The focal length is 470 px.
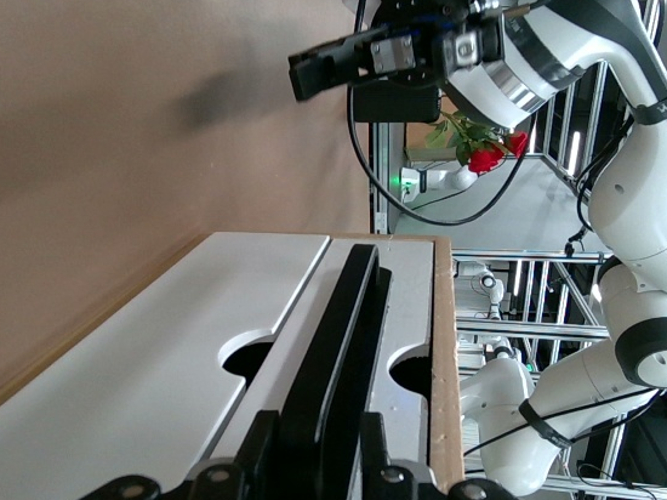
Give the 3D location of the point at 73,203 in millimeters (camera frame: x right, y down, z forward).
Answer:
(-142, -25, 261)

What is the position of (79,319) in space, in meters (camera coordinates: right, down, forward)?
(-0.144, 0.040, 0.269)

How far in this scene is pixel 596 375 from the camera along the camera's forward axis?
0.684 m

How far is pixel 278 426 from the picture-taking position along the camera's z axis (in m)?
0.151

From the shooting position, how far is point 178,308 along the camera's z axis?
0.284 meters

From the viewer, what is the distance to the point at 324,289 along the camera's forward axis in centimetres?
29.7

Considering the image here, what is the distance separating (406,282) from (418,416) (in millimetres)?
123

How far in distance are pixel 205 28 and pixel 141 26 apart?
0.317 ft

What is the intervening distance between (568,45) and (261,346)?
0.337 meters

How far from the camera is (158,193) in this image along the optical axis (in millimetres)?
340

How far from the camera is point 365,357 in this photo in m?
0.219

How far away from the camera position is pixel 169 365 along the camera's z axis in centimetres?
23.3

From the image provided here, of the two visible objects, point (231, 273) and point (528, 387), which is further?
point (528, 387)

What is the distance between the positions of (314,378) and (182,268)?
7.76 inches

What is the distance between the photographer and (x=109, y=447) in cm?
18.9

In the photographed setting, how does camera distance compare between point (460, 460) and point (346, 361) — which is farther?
point (346, 361)

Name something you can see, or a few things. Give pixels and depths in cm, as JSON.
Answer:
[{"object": "handle", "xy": [346, 327], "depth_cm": 19.9}]

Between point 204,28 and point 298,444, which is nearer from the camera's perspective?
point 298,444
